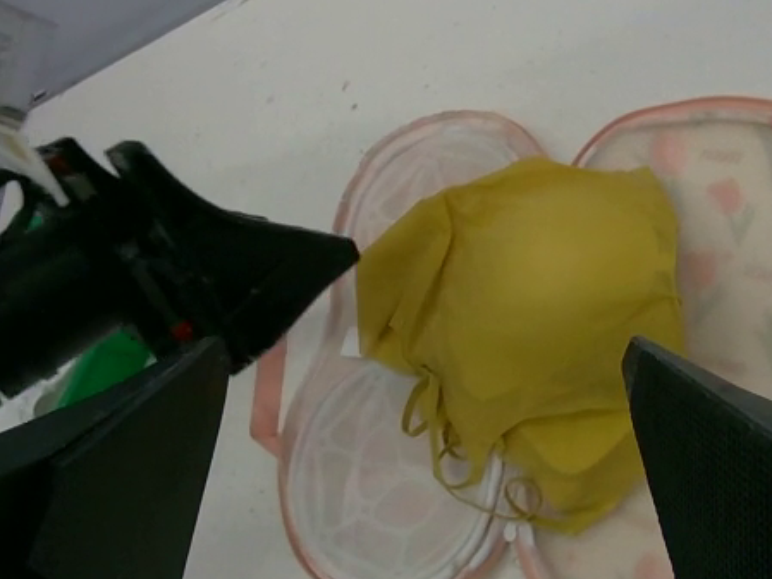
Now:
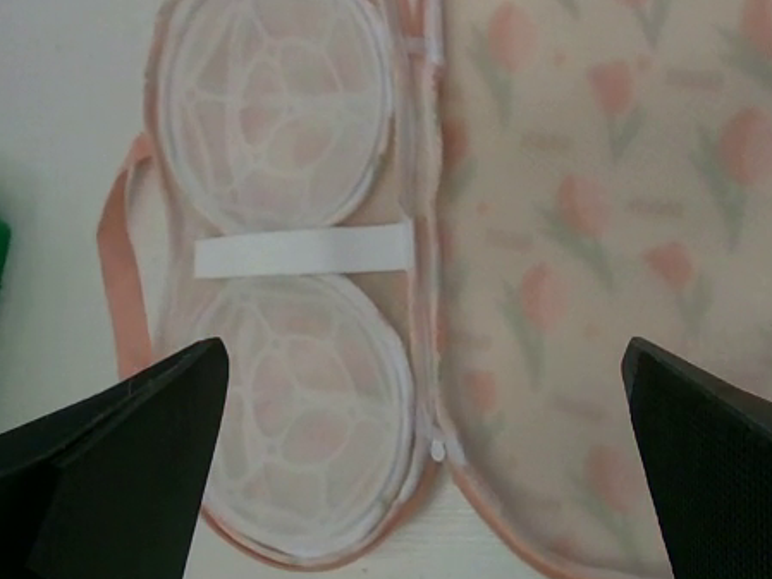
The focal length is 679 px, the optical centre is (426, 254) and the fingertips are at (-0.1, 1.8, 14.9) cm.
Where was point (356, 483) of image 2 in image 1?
[433, 548]
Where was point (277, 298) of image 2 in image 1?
[404, 382]
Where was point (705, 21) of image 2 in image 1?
out of view
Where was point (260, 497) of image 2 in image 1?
[347, 546]
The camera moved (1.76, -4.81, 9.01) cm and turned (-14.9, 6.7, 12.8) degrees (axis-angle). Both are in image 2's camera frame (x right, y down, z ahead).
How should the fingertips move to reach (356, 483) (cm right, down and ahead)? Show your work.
Same point in image 1: (433, 548)
Lens distortion: small
Without the rotation = (433, 548) rotated by (14.9, -6.7, -12.8) degrees = (398, 357)
Disparity in y = 357 - 483 = -126 px
Pixels from centre = 357 - 254 = 103 px
Depth = (focal length * move down - pixels from centre * move ahead) / disparity = (679 * (-4.81) - 103 * 9.01) / (-126) = (-3265.99 - 928.03) / (-126) = -4194.02 / (-126) = 33.3 cm
Right of the camera = (x - centre x) * depth / focal length = (356 - 426) * 33.3 / 679 = -3.4 cm
Down from the camera = (y - centre y) * depth / focal length = (483 - 254) * 33.3 / 679 = 11.2 cm
Offset = (right, down, depth) - fingertips = (-3.4, 11.2, 33.3) - (-0.1, 1.8, 14.9) = (-3.3, 9.4, 18.4) cm
Would closing now pinch that exact spot? no
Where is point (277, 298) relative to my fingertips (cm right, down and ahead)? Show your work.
Same point in image 1: (404, 382)
Lens distortion: small
Without the rotation = (404, 382) rotated by (14.9, -6.7, -12.8) degrees = (334, 216)
Disparity in y = 216 - 298 = -82 px
Pixels from centre = 216 - 254 = -38 px
Depth = (focal length * move down - pixels from centre * move ahead) / disparity = (679 * (-4.81) - (-38) * 9.01) / (-82) = (-3265.99 - (-342.38)) / (-82) = -2923.61 / (-82) = 35.7 cm
Right of the camera = (x - centre x) * depth / focal length = (277 - 426) * 35.7 / 679 = -7.8 cm
Down from the camera = (y - centre y) * depth / focal length = (298 - 254) * 35.7 / 679 = 2.3 cm
Offset = (right, down, depth) - fingertips = (-7.8, 2.3, 35.7) - (-0.1, 1.8, 14.9) = (-7.7, 0.5, 20.8) cm
Would closing now pinch that exact spot? no
